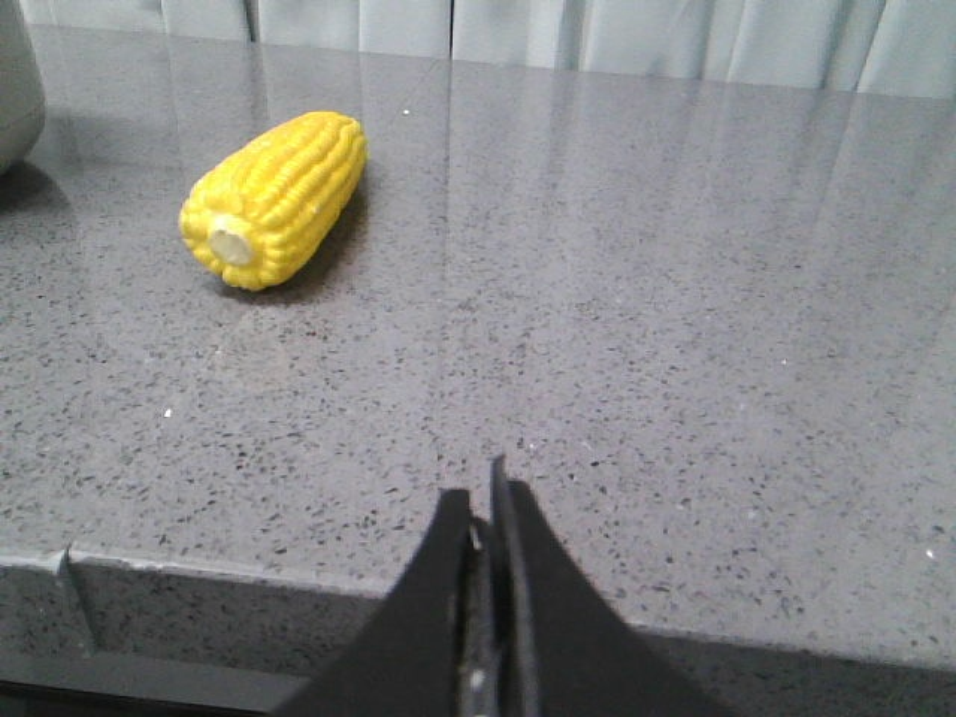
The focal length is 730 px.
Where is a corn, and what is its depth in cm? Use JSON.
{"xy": [257, 217], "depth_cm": 27.9}
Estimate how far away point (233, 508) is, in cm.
20.3
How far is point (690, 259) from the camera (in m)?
0.36
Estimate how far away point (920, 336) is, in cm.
30.5
